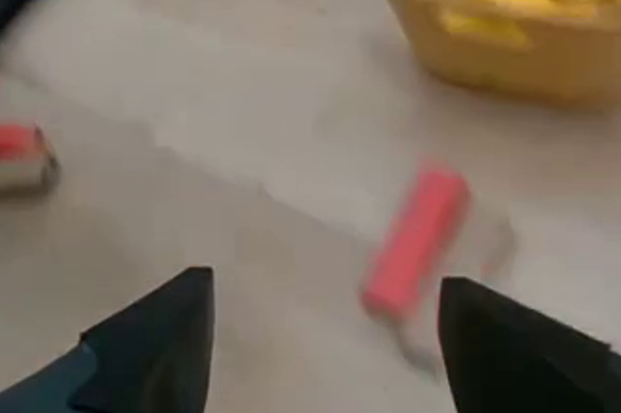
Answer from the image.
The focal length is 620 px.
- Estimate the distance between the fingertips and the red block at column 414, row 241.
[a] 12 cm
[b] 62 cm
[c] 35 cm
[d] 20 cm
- d
